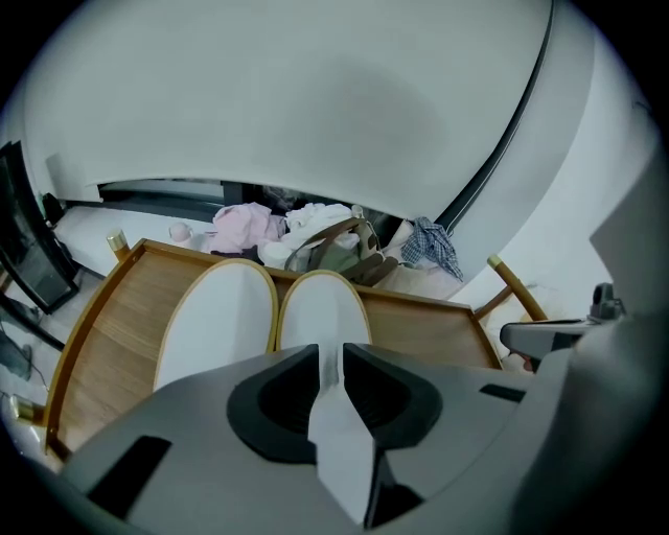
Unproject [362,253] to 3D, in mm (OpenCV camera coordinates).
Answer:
(95, -50, 479)

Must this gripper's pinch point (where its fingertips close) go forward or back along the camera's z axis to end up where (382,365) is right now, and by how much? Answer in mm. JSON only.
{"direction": "back", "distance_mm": 40}

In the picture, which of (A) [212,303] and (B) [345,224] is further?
(B) [345,224]

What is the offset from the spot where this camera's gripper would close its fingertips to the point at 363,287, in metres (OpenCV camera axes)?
(0.038, -0.027, 0.113)

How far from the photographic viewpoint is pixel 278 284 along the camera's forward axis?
0.187 m

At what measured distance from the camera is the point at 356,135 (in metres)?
0.375

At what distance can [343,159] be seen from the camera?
0.431 metres

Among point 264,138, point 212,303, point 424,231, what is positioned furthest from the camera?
point 424,231

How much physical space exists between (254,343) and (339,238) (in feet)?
1.206

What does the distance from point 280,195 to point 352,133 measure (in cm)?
47.2

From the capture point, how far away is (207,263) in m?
0.160

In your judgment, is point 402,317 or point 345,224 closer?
point 402,317

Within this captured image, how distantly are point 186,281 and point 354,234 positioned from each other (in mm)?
430

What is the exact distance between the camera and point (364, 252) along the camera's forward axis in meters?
0.478

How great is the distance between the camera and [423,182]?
0.505 m

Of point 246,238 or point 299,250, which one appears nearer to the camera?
point 299,250

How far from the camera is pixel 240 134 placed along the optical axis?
32.7cm

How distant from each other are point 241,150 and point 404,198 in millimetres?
587

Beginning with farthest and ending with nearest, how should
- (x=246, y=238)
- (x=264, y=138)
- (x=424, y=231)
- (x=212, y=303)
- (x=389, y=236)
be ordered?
1. (x=389, y=236)
2. (x=424, y=231)
3. (x=246, y=238)
4. (x=264, y=138)
5. (x=212, y=303)

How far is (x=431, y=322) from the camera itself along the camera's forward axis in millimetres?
240

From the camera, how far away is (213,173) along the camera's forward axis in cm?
39.3

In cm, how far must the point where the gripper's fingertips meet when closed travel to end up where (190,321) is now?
15.0

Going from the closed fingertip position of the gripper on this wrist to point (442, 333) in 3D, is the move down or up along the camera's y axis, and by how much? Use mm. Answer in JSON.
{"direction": "down", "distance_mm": 59}

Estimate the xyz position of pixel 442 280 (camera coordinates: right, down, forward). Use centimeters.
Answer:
(38.9, 3.9, 48.4)

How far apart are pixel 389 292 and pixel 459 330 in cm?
18.3

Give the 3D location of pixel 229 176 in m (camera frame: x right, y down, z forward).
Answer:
(-0.329, -0.302, 0.412)

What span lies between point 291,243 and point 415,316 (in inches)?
14.12
